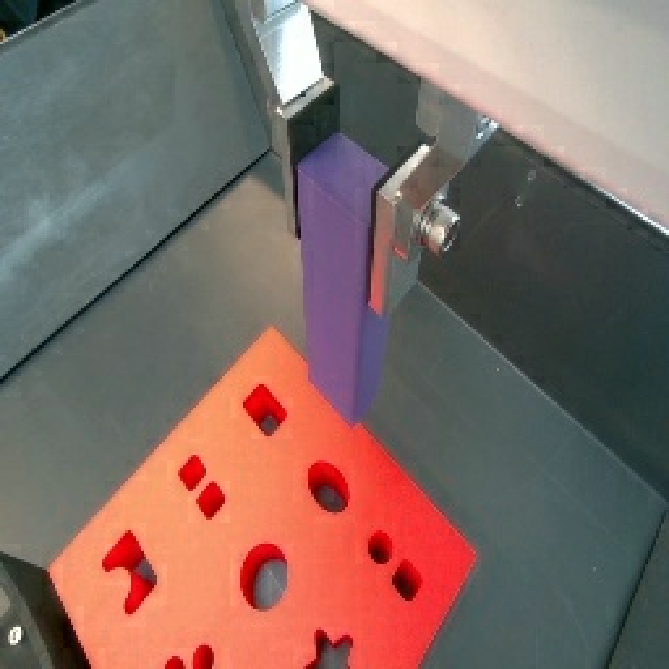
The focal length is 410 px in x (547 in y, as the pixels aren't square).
From the look of it, the surface at <254, 179> is 54.2 cm from the camera.
From the look of it, the surface at <325, 239> is 14.2 cm from the camera.
From the look of it, the surface at <45, 275> is 43.6 cm from the camera.
From the look of it, the surface at <330, 275> is 15.1 cm from the camera.
From the look of it, the surface at <257, 636> is 28.3 cm from the camera.
From the look of it, the surface at <103, 212> is 46.2 cm from the camera.
